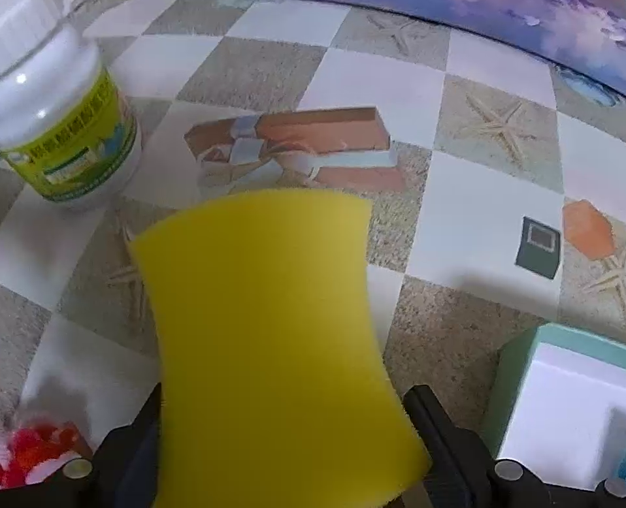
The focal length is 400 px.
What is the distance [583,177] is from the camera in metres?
0.167

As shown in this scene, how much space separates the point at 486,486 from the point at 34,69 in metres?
0.175

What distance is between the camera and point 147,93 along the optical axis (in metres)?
0.200

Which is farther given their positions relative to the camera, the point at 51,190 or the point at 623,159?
the point at 623,159

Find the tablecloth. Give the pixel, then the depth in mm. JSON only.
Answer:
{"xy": [477, 136], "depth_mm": 177}

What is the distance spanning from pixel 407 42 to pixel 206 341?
0.205m

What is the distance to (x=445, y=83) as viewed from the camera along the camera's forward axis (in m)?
0.194

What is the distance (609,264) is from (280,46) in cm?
20.8

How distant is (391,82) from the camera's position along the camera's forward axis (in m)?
0.194

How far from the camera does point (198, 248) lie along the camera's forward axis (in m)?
0.104

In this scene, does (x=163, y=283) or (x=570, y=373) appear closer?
(x=163, y=283)

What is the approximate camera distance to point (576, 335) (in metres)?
0.106

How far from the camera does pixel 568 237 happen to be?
153 mm

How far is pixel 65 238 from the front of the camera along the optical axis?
0.161 metres

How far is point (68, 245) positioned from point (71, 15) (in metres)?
0.258

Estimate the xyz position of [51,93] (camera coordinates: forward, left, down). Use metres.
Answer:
(0.110, 0.090, -0.058)

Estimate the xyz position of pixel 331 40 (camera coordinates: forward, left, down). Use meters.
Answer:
(0.213, -0.012, -0.126)

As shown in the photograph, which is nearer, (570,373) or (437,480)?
(437,480)
